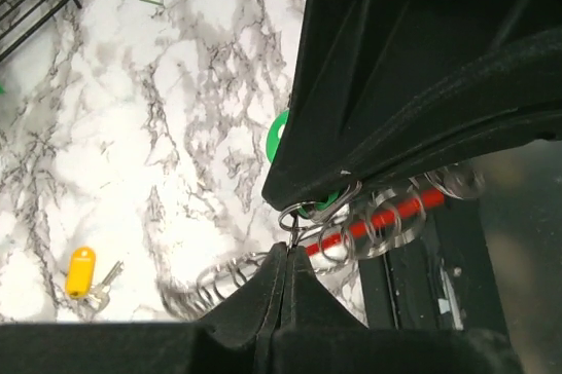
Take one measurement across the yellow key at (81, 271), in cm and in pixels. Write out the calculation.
Actual size ≈ 4.8 cm
Edges: (75, 297), (87, 247)
Size in the image = √((87 − 75)² + (297 − 247)²) = 51 px
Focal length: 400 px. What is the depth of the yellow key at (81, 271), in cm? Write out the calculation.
Depth = focal length × actual size ÷ size in the image = 400 × 4.8 ÷ 51 = 37.6 cm
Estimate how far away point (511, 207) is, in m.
0.490
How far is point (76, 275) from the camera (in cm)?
38.4
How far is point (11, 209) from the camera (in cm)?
39.3
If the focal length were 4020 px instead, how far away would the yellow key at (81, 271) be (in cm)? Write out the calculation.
Depth = focal length × actual size ÷ size in the image = 4020 × 4.8 ÷ 51 = 378.4 cm
